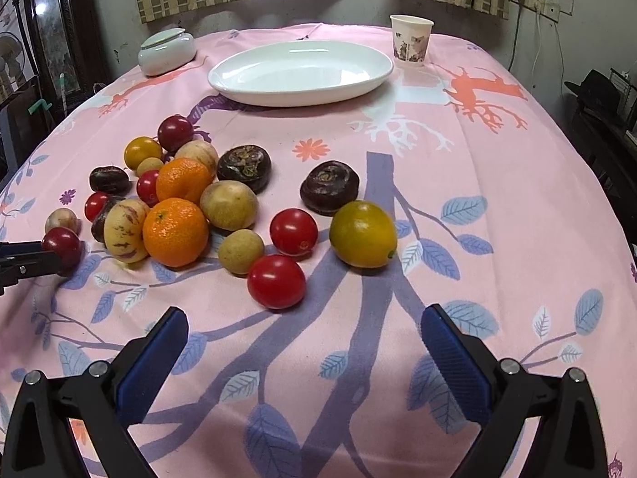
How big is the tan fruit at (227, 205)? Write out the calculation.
Physical span ~ 3.4 cm
Endpoints: (223, 229), (233, 180)
Span in the image = sqrt((233 - 223)**2 + (229 - 180)**2) = 50 px
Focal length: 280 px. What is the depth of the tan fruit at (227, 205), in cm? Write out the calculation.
Distance from the camera = focal length * physical span / span in the image = 280 * 3.4 / 50 = 19.0 cm
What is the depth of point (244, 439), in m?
0.110
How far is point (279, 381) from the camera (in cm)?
13.0
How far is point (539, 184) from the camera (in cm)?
19.3
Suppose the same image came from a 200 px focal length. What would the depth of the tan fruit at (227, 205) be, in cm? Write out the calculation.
Distance from the camera = focal length * physical span / span in the image = 200 * 3.4 / 50 = 13.6 cm
